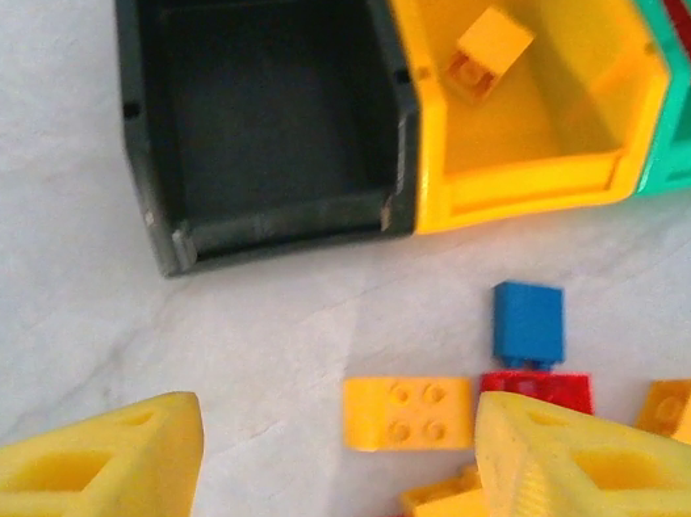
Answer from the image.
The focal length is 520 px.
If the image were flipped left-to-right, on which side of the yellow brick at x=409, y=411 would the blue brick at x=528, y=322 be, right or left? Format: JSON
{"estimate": "left"}

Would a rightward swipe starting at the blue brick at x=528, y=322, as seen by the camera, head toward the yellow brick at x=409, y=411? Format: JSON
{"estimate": "no"}

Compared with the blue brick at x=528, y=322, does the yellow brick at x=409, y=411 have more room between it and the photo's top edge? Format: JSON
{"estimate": "yes"}

